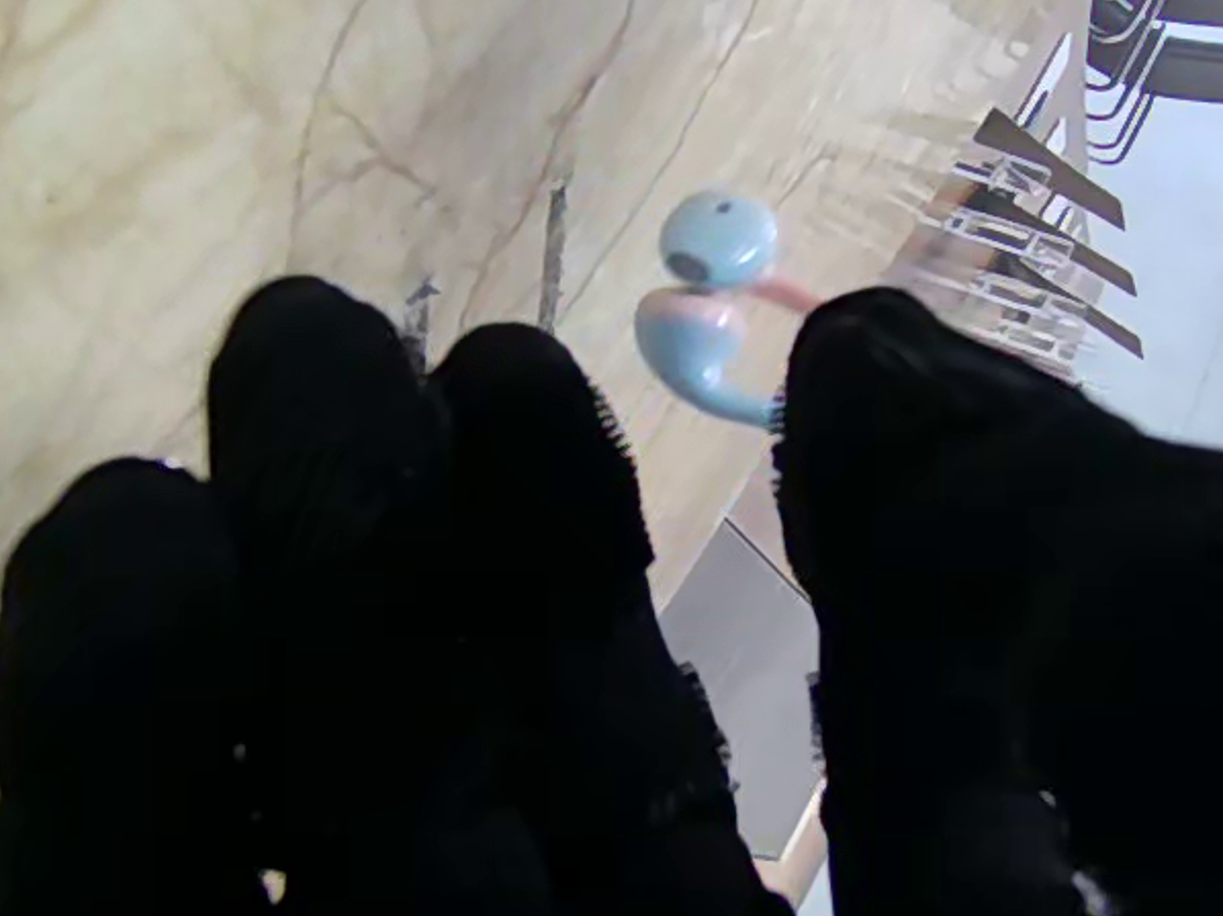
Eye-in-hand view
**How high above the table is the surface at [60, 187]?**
approximately 0 mm

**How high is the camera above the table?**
approximately 119 mm

